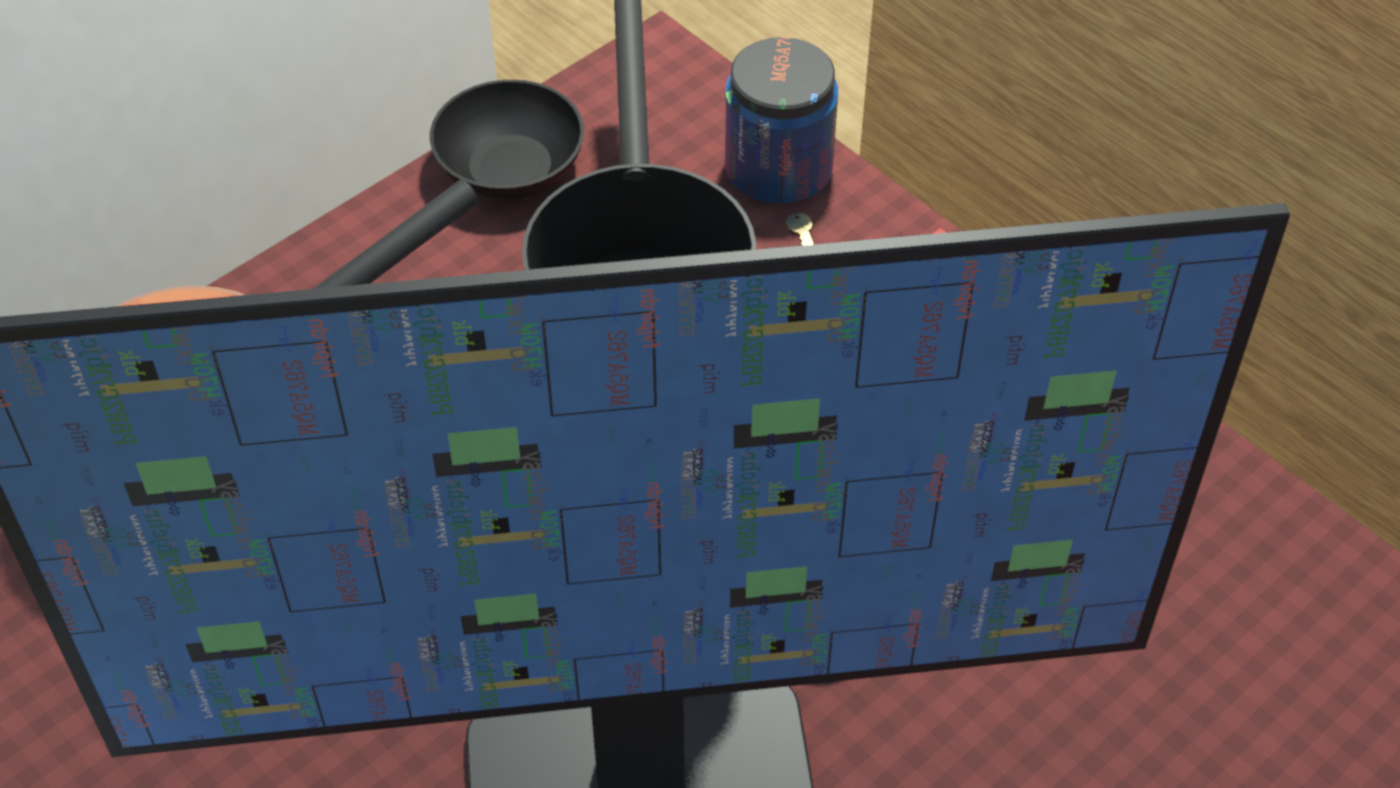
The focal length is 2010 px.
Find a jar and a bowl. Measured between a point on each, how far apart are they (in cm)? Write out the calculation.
Jar: pixel (780, 120), depth ≈ 154.6 cm
Bowl: pixel (507, 137), depth ≈ 166.0 cm
Difference across the image ≈ 22.1 cm
Depth difference = 166.0 − 154.6 = 11.4 cm
Straight-line distance = √(difference across the image² + depth difference²) = √(22.1² + 11.4²) = 24.9 cm
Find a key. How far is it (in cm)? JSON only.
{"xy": [800, 227], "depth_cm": 159.9}
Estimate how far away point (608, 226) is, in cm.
155.4
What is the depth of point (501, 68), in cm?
262.4
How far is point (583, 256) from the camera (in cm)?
156.5
